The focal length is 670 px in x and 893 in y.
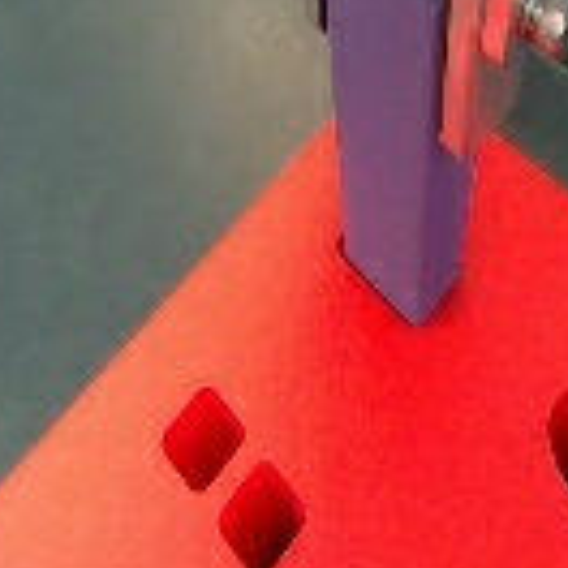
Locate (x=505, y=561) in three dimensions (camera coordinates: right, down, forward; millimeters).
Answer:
(56, 52, 169)

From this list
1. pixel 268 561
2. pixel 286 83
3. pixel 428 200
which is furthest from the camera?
pixel 286 83

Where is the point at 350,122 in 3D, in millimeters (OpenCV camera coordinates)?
(16, -29, 159)

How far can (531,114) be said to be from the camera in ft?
0.918

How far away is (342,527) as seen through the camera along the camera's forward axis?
0.588 feet

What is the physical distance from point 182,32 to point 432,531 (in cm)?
22.8

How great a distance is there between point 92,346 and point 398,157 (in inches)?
6.26

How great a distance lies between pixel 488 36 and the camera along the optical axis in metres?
0.111

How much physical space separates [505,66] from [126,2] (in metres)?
0.264

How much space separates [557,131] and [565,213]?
83 mm

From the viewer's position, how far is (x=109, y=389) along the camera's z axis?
0.206 m

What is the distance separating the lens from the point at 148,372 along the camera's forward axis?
8.09 inches

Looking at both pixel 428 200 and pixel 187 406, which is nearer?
pixel 428 200

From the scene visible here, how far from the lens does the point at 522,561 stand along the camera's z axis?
16.8 centimetres

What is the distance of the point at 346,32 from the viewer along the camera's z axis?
0.461ft

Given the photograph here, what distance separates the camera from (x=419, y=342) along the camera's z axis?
0.195 m

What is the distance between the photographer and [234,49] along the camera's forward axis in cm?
32.1

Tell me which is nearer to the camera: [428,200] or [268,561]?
[428,200]

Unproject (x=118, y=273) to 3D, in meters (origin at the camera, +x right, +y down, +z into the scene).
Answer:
(-0.066, -0.004, 0.281)

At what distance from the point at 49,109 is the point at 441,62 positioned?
0.796ft

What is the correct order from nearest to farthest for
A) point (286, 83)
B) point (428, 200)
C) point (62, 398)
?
point (428, 200), point (62, 398), point (286, 83)

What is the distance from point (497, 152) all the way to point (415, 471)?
8.6 cm

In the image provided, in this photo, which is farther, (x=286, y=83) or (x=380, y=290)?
(x=286, y=83)
